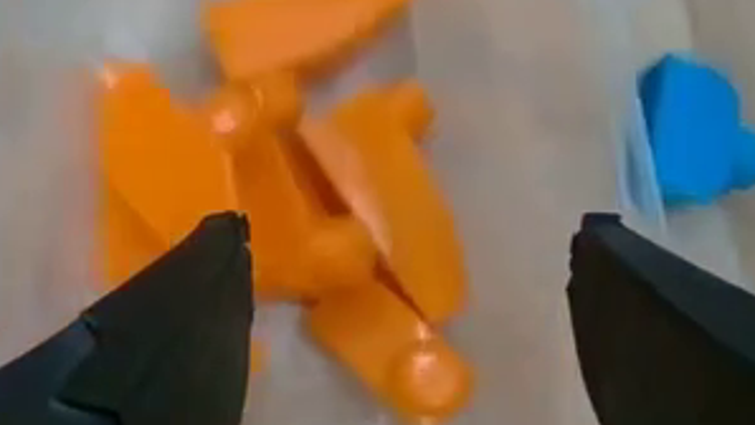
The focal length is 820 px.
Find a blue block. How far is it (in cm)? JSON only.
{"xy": [713, 153], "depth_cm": 35.3}
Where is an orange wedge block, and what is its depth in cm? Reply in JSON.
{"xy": [363, 147], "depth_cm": 33.0}
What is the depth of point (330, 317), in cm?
31.6
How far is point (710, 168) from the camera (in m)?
0.351
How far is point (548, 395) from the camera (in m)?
0.347
